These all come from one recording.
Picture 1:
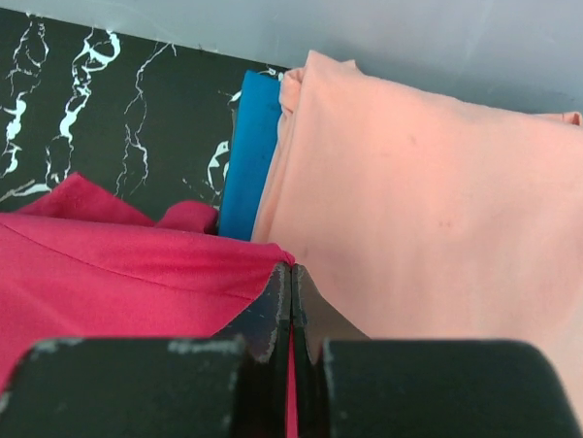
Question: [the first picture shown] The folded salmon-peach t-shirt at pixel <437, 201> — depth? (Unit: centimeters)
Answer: 20.7

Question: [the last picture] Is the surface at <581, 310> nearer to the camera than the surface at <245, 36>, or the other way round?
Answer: surface at <581, 310>

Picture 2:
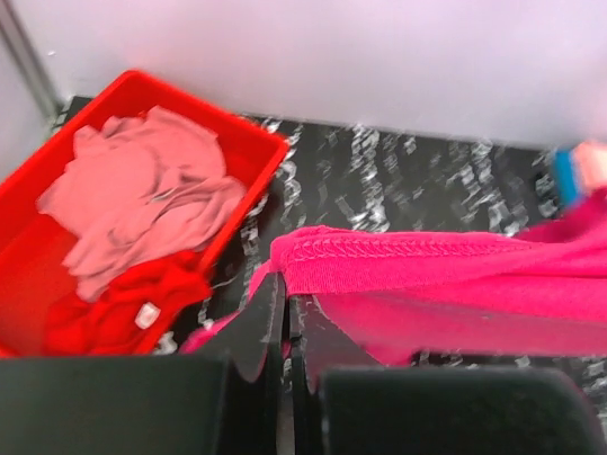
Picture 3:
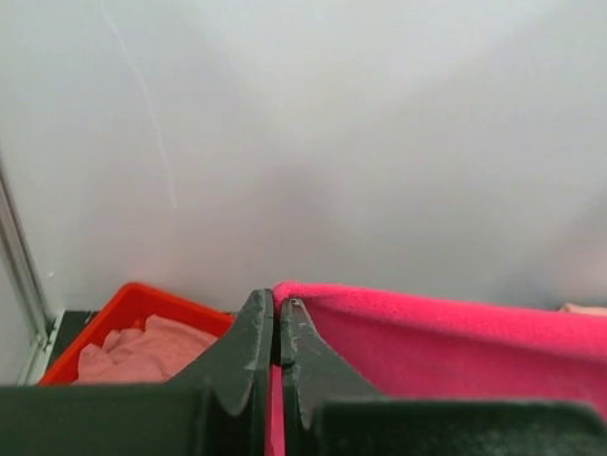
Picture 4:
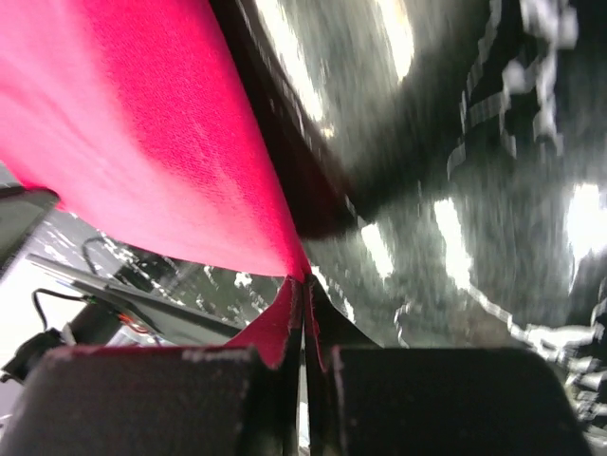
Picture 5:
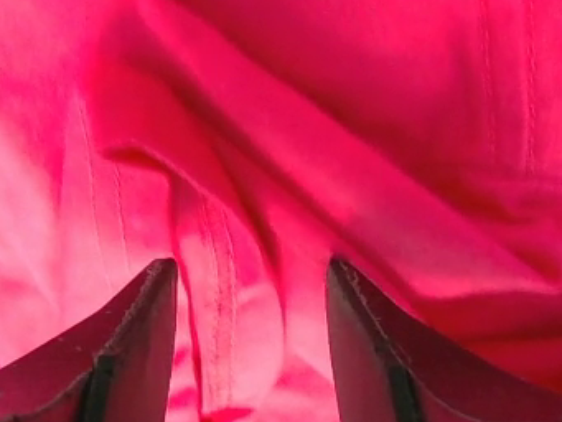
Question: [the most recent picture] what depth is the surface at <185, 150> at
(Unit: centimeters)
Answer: 13.4

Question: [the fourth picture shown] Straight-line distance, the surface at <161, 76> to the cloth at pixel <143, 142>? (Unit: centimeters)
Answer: 3.8

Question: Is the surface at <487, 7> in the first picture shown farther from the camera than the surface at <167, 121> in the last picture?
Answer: yes

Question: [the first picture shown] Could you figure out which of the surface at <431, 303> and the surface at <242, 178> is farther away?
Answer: surface at <242, 178>

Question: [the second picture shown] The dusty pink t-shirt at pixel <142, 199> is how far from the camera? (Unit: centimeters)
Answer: 57.6

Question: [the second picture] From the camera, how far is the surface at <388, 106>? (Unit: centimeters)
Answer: 73.8

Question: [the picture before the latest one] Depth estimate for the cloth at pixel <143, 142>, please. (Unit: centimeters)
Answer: 13.7

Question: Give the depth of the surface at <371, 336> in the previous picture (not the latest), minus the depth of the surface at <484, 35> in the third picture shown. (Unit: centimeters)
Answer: -40.3

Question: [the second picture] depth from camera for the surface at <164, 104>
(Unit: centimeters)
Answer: 69.7

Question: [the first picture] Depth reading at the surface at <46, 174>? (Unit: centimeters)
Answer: 24.8

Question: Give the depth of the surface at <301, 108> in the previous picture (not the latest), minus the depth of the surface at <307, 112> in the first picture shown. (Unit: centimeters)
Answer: -10.4

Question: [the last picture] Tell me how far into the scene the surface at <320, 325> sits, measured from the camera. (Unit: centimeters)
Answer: 17.3

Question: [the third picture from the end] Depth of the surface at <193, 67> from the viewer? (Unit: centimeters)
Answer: 59.0

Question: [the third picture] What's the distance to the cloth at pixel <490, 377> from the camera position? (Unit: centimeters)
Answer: 16.3

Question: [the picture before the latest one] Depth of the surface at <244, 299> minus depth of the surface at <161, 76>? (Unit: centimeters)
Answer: 15.0

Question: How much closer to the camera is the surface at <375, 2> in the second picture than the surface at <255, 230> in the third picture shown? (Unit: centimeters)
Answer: 18.1

